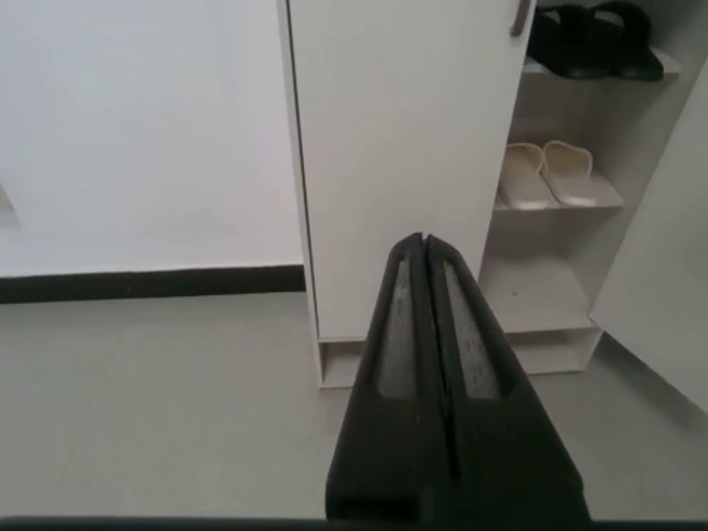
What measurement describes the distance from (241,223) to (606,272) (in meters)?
0.724

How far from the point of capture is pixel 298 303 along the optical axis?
1.115 metres

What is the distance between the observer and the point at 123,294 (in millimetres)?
1119

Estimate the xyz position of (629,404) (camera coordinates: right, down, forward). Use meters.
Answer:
(0.555, 0.281, 0.929)

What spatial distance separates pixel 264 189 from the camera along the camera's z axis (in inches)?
38.37

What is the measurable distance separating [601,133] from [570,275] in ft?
0.947

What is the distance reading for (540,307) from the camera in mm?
914

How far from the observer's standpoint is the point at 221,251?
1068 mm

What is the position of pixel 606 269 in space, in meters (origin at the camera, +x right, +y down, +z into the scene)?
(0.461, 0.006, 0.846)

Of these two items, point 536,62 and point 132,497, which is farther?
point 132,497

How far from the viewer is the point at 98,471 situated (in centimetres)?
85.7

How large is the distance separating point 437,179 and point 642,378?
69.6cm

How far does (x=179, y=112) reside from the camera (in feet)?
2.836

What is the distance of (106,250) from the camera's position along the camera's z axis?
41.34 inches

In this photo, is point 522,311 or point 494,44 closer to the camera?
point 494,44

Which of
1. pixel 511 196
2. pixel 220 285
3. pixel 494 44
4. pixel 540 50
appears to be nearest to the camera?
pixel 494 44

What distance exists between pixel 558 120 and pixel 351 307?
0.553 metres
